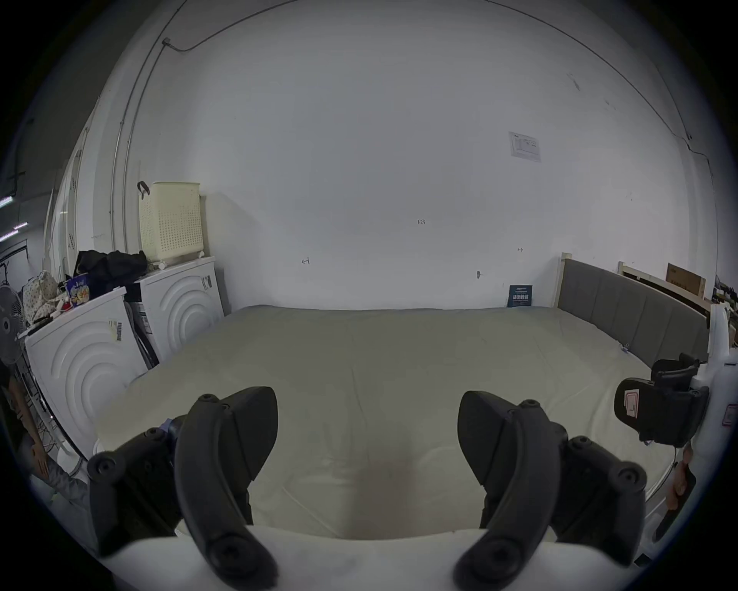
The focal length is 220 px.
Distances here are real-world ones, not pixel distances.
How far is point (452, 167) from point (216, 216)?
148.2 centimetres

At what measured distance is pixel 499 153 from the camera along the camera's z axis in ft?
3.000

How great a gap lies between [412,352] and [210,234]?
1.454 metres

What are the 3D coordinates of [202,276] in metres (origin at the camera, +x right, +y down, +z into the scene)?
(-0.965, -0.113, 1.021)

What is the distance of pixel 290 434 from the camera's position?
41.1cm

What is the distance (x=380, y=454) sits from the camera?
1.221ft

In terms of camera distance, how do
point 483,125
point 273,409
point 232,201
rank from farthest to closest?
1. point 232,201
2. point 483,125
3. point 273,409

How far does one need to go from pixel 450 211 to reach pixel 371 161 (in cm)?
49.2

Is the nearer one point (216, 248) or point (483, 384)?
point (483, 384)

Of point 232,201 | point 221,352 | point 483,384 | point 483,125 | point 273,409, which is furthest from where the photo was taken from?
point 232,201

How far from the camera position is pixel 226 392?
51.5 centimetres

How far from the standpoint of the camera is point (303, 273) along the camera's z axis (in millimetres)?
1215

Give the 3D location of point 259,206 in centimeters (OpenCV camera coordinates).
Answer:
(-65.5, -53.7, 112.1)

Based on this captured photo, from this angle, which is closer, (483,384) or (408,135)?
(483,384)

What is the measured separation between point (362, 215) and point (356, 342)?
65.9 cm

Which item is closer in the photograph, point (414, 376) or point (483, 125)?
point (414, 376)

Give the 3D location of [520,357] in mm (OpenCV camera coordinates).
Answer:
(545, 220, 646)

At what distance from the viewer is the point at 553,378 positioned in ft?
1.650

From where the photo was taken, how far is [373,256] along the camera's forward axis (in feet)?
3.784

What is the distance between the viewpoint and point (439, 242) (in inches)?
43.39

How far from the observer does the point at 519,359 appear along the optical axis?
635 mm

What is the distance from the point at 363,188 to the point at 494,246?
78.7cm

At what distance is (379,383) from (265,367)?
382 mm
